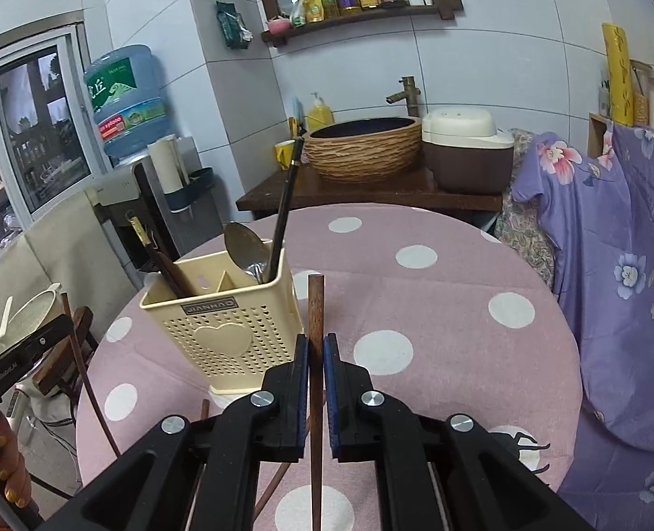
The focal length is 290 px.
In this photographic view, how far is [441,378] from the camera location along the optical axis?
27.9cm

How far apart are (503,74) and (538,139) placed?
0.410 metres

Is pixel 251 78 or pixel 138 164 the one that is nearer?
pixel 138 164

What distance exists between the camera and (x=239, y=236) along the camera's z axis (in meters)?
0.255

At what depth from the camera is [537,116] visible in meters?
0.755

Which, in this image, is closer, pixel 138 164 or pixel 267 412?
pixel 267 412

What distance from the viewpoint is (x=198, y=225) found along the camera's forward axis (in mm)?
958

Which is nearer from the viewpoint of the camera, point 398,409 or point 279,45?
point 398,409

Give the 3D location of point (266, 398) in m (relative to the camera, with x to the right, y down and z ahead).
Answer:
(-0.017, 0.038, 0.074)

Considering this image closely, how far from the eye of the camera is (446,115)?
557mm

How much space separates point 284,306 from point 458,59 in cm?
106.1

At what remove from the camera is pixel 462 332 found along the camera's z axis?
323 mm

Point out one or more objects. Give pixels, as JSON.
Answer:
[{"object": "floral purple cloth", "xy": [619, 295]}]

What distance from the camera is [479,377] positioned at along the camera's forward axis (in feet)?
0.874

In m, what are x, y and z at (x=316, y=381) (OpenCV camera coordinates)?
(-0.004, 0.049, 0.116)

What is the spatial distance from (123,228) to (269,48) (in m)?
0.937

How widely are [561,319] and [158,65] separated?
4.212 ft

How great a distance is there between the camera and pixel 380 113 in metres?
0.993
